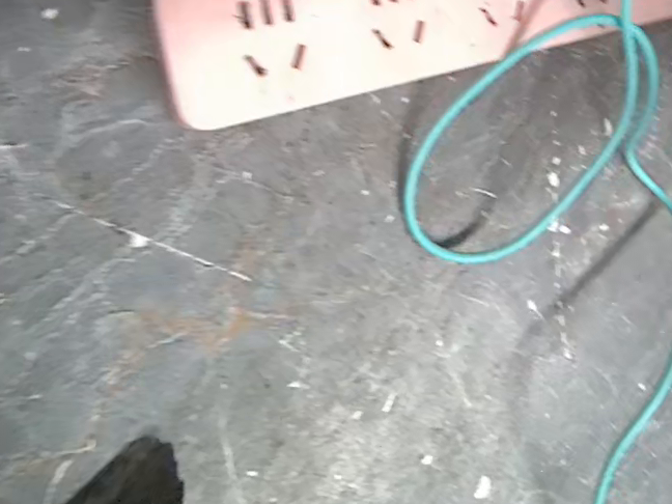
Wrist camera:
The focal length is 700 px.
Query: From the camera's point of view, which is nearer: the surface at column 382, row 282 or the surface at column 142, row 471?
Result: surface at column 142, row 471
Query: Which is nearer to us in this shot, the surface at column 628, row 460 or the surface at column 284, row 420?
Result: surface at column 284, row 420
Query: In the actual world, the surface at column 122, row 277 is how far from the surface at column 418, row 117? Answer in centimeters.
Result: 11
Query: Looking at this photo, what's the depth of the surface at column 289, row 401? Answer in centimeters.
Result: 25
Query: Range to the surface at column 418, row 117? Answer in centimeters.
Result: 26
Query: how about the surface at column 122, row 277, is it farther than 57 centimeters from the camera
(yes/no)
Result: no
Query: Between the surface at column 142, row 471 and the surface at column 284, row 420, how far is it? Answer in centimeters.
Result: 15
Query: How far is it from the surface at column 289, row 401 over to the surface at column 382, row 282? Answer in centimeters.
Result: 5
